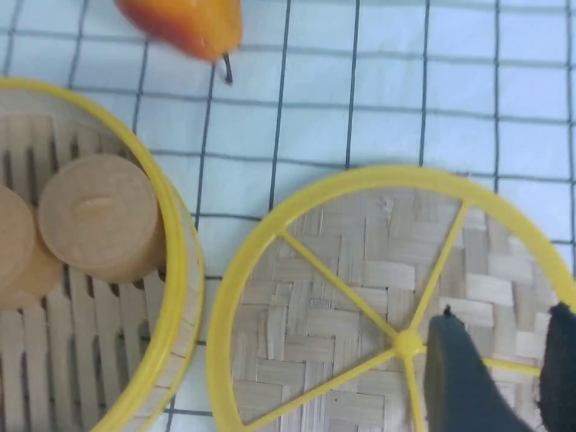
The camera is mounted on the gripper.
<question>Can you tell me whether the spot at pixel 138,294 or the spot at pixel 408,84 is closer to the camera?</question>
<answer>the spot at pixel 138,294</answer>
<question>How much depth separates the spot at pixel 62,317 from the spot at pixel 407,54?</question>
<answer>about 0.069 m</answer>
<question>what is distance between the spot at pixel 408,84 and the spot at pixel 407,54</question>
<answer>about 0.023 m</answer>
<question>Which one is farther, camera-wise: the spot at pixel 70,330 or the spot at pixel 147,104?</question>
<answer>the spot at pixel 147,104</answer>
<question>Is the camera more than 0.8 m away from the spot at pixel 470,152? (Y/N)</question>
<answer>N</answer>
